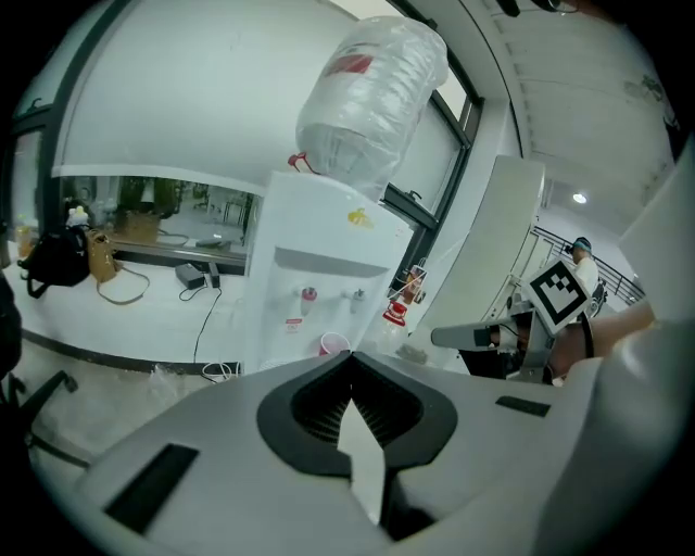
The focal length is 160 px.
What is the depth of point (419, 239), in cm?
142.8
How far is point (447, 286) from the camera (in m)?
1.226
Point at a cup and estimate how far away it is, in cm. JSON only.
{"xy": [332, 345], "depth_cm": 37.9}
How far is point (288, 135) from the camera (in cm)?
57.0
